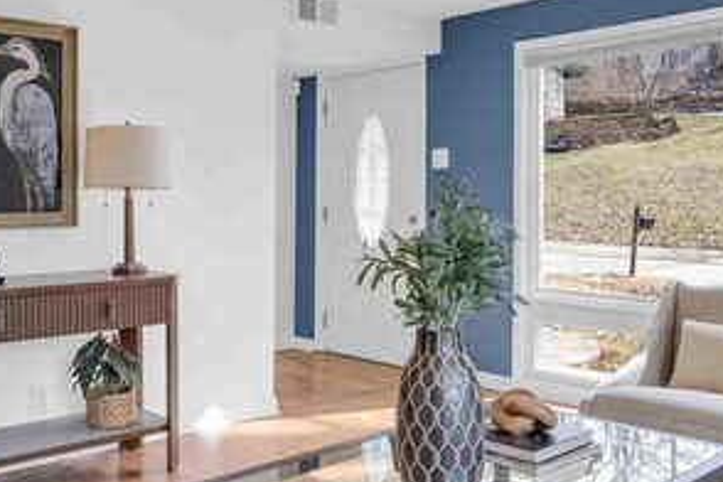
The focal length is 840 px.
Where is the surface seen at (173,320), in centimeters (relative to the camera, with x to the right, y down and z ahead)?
(-80, 34, 352)

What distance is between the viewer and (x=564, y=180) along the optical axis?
16.0ft

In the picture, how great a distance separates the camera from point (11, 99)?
3.34 meters

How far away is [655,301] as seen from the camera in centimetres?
452

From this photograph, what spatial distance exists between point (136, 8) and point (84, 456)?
2.02 metres

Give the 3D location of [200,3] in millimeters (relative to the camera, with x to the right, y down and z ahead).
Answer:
(-783, -1146, 3989)

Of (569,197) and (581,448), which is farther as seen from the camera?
(569,197)

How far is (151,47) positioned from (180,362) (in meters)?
1.49

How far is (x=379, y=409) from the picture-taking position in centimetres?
458

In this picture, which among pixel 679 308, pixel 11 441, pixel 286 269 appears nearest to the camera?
pixel 11 441

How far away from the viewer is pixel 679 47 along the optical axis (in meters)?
4.38

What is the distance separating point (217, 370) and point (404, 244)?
2358 mm

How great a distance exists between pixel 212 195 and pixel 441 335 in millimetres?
2316

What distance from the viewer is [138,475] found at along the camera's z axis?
11.2 ft

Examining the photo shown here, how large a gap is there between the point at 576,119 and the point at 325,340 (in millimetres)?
2430

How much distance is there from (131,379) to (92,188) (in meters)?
0.82

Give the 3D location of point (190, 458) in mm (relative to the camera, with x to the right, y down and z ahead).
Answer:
(-754, 951, 3661)

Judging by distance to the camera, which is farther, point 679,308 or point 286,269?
point 286,269

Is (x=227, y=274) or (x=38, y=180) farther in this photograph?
(x=227, y=274)

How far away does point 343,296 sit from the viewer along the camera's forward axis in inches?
239

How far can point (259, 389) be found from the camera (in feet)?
14.2

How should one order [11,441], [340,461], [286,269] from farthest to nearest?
[286,269], [11,441], [340,461]

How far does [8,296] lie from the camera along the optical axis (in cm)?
297
